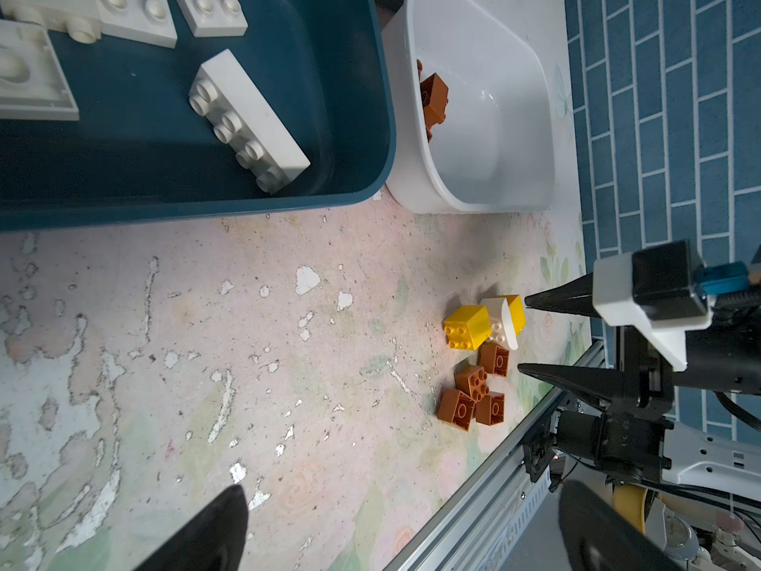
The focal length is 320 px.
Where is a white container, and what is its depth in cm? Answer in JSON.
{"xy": [482, 167], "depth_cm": 39.4}
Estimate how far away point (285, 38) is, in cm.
22.1
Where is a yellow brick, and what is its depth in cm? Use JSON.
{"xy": [466, 326], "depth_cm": 32.1}
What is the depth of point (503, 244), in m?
0.43
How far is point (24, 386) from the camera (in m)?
0.14
